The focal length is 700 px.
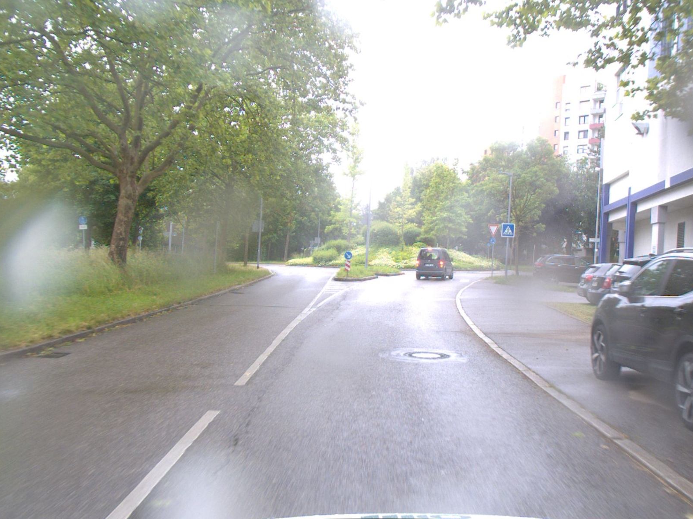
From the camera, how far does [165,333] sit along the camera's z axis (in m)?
13.8

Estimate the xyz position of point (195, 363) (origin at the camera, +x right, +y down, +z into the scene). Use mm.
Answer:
(-2095, 1382, 9838)

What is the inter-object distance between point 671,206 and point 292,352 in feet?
95.2

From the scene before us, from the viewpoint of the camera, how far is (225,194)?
37415 mm

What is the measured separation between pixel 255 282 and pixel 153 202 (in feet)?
34.7

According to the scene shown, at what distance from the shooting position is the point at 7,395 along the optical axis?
7399mm

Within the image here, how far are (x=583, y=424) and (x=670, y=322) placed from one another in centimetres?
126

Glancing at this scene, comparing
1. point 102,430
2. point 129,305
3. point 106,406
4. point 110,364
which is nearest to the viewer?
point 102,430

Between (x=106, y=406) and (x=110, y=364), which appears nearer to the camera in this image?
(x=106, y=406)

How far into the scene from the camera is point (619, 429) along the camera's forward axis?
615 centimetres

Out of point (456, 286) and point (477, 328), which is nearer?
point (477, 328)

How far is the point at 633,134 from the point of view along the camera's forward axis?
38084mm

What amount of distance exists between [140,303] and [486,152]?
26.8 meters

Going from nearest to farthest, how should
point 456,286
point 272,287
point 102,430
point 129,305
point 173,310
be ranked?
point 102,430 → point 129,305 → point 173,310 → point 272,287 → point 456,286

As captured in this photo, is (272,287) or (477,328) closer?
(477,328)

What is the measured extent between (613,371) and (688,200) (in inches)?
1043

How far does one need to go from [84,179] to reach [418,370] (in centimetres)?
2381

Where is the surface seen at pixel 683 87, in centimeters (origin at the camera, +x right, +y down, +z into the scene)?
(718, -349, 1455)

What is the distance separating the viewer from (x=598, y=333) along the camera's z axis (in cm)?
909

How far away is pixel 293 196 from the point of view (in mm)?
35078

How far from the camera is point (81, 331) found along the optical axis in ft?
41.8

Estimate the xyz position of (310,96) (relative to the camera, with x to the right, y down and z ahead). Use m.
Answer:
(-1.09, -4.68, 21.07)

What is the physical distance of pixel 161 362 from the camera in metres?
9.98
